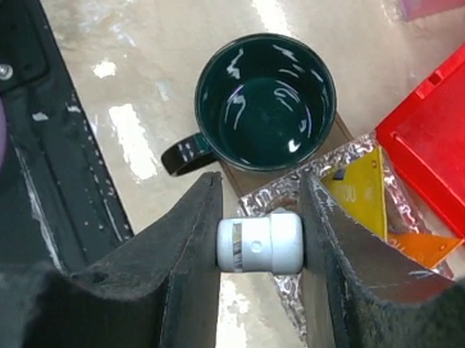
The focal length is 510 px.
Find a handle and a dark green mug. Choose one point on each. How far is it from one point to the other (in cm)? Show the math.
Handle: at (192, 154), depth ≈ 32.0 cm
Dark green mug: at (265, 91), depth ≈ 39.2 cm
Difference across the image ≈ 6.4 cm
Depth difference = 39.2 − 32.0 = 7.2 cm
Straight-line distance = √(difference across the image² + depth difference²) = √(6.4² + 7.2²) = 9.6 cm
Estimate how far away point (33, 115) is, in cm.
42.5
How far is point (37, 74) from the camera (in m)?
0.426
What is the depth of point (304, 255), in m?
0.121
